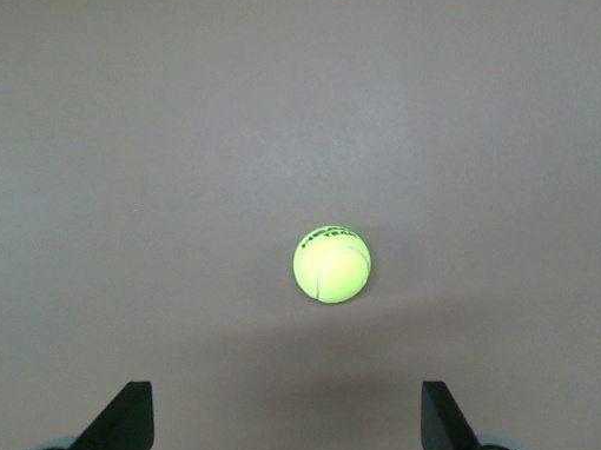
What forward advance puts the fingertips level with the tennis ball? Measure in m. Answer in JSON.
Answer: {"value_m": 0.212}
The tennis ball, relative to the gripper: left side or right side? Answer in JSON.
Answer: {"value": "right"}
